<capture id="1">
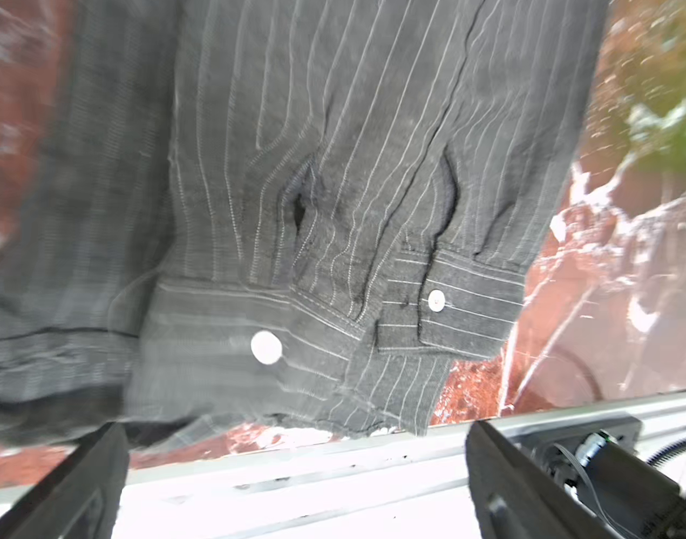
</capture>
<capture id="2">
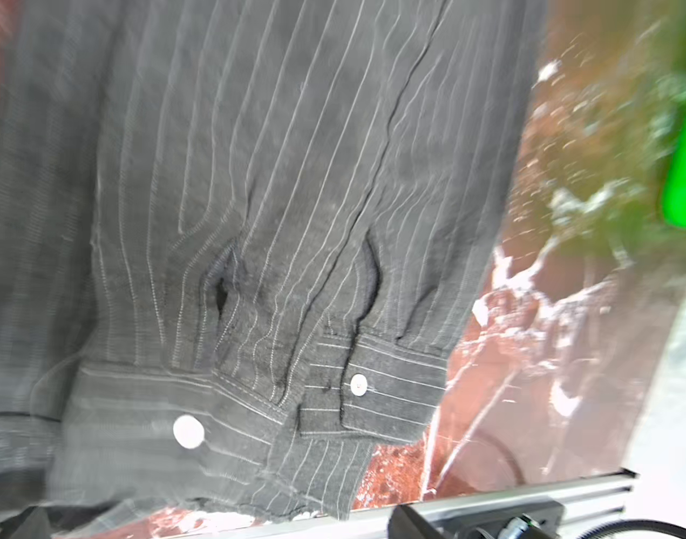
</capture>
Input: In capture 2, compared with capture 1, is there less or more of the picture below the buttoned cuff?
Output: Less
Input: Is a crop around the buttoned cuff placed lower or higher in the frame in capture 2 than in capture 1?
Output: Lower
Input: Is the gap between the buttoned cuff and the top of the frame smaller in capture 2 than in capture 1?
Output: No
